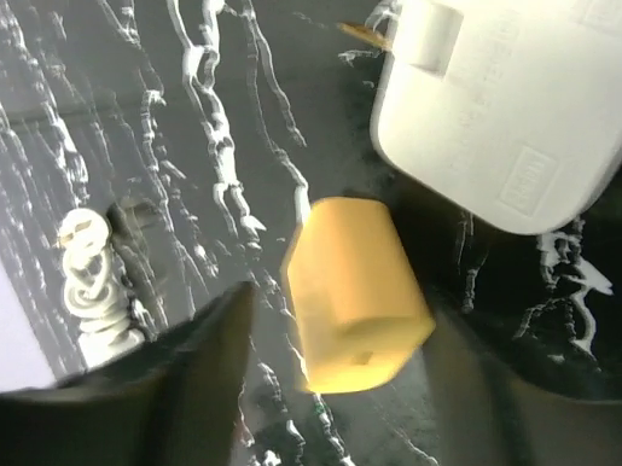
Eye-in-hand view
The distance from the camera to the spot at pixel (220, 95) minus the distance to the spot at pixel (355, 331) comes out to 7.7 centimetres.
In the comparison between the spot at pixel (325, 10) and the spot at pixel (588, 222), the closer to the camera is the spot at pixel (588, 222).
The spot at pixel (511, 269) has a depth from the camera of 12.5 centimetres.
